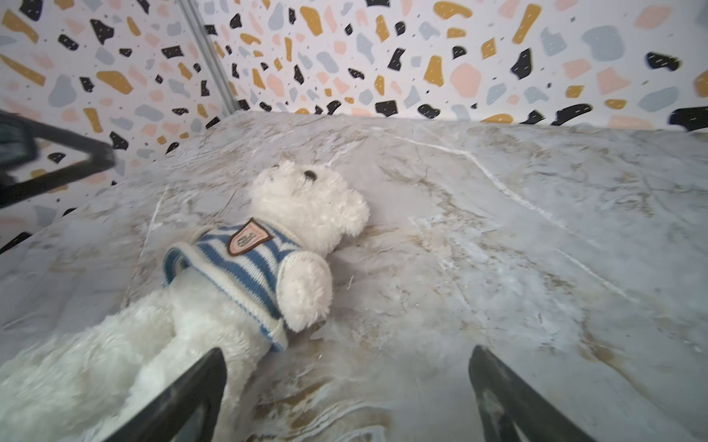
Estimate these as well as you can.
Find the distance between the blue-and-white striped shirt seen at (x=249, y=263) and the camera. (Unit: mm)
201 mm.
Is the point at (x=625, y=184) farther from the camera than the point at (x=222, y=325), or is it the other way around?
The point at (x=625, y=184).
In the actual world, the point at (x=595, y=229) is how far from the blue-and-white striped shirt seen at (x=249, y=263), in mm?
357 mm.
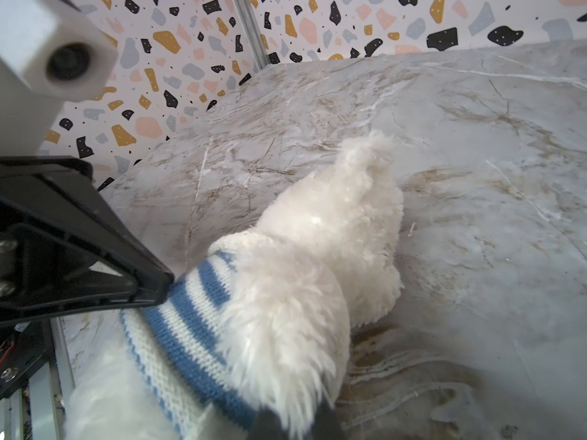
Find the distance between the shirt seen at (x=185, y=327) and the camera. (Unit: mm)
103 mm.
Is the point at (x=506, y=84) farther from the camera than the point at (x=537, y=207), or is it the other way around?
The point at (x=506, y=84).
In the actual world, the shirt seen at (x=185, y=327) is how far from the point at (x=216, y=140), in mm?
483 mm.
